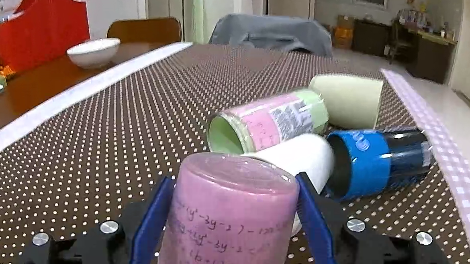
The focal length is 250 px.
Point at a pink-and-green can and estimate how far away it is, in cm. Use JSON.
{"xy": [267, 124], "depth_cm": 23.6}
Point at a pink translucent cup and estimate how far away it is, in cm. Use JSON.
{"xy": [227, 238], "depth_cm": 8.6}
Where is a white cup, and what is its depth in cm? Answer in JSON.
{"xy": [303, 157], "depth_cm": 18.6}
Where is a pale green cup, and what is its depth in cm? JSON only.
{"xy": [348, 100], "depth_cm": 30.3}
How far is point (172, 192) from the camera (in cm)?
11.1
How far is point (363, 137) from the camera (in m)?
0.202
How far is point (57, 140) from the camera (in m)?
0.297
